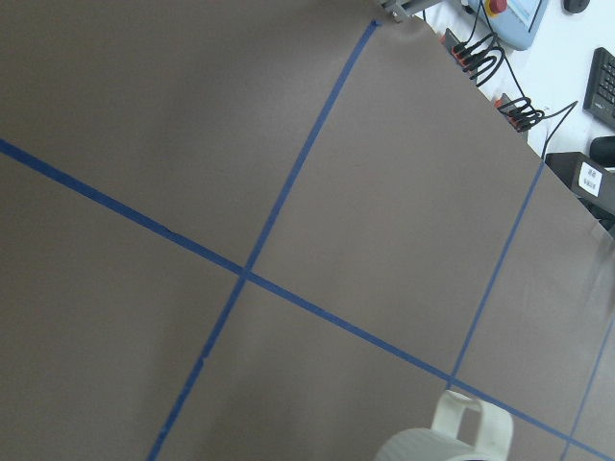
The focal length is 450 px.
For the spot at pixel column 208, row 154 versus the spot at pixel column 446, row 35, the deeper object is the spot at pixel column 446, row 35.
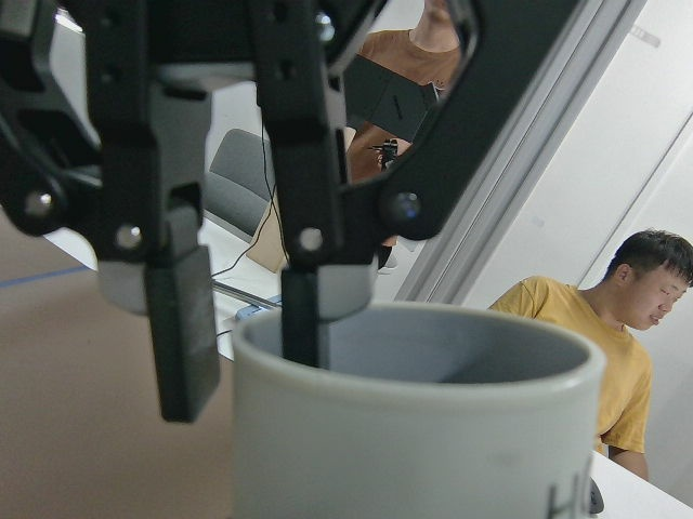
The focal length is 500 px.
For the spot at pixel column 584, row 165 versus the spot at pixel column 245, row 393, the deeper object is the spot at pixel column 584, row 165.
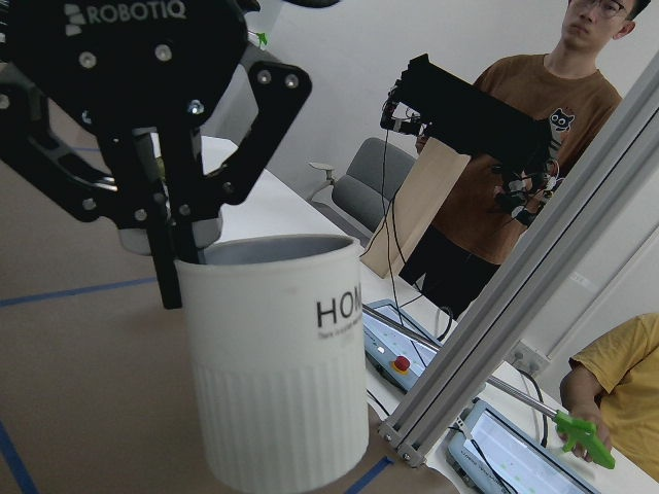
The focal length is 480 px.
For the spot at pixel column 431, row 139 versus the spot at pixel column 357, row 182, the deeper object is the spot at pixel column 357, row 182.
